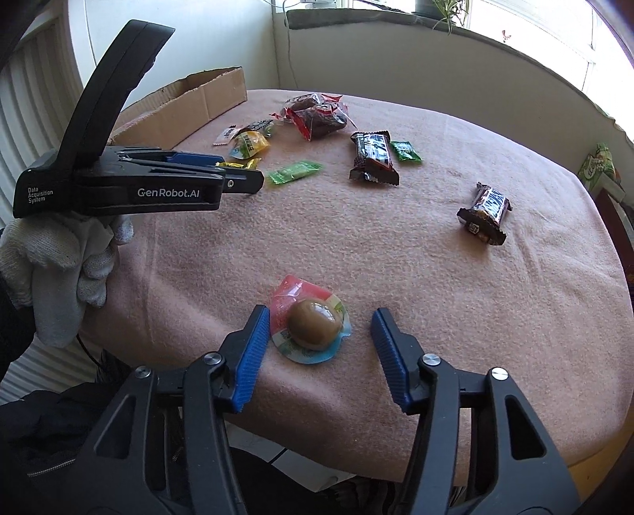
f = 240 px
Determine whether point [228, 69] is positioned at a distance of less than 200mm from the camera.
no
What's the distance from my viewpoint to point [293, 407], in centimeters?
~9cm
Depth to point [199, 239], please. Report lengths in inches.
~6in
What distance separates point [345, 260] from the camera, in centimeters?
~15cm
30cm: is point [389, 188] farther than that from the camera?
no
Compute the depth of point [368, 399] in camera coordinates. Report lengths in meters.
~0.09m
